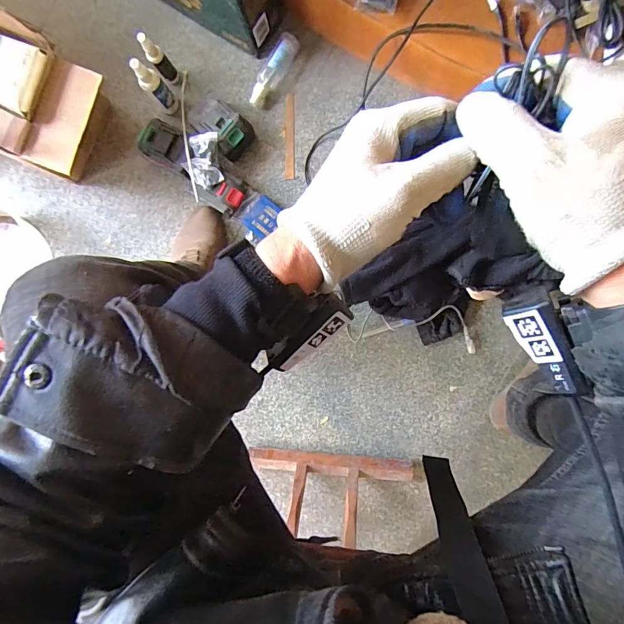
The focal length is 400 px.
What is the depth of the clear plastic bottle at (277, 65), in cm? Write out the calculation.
Edge pixels: (295, 36), (252, 106)
True size ≈ 15.3 cm
Size in the image = sqrt((295 - 252)^2 + (106 - 36)^2) = 82 px
Distance = focal length * true size / size in the image = 400 * 15.3 / 82 = 74.6 cm
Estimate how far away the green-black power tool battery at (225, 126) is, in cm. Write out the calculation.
Edge pixels: (195, 103), (248, 149)
True size ≈ 12.8 cm
Size in the image = sqrt((248 - 195)^2 + (149 - 103)^2) = 70 px
Distance = focal length * true size / size in the image = 400 * 12.8 / 70 = 73.1 cm
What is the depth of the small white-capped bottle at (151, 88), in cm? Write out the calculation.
Edge pixels: (129, 60), (177, 109)
True size ≈ 12.2 cm
Size in the image = sqrt((177 - 129)^2 + (109 - 60)^2) = 69 px
Distance = focal length * true size / size in the image = 400 * 12.2 / 69 = 70.7 cm
